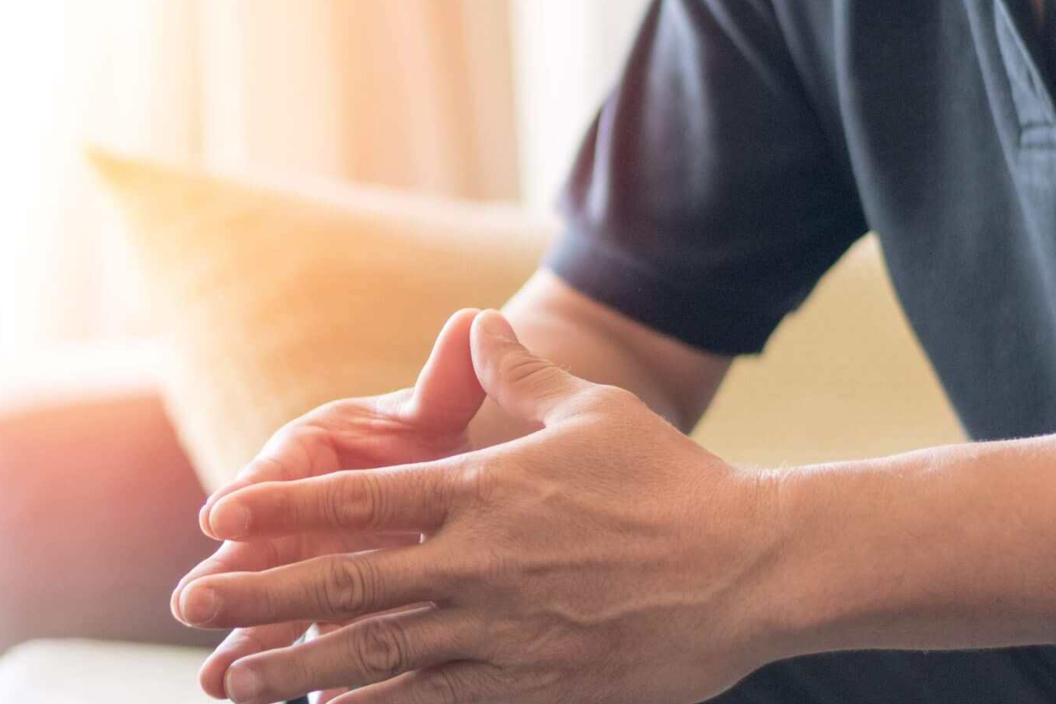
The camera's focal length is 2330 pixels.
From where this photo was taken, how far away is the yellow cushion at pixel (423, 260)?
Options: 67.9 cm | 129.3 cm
129.3 cm
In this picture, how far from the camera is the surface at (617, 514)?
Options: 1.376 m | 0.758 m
0.758 m
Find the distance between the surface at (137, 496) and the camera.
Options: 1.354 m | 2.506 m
1.354 m
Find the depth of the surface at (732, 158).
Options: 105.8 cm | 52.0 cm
105.8 cm
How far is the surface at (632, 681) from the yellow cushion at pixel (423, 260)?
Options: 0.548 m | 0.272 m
0.548 m
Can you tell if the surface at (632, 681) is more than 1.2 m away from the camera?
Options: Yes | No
No
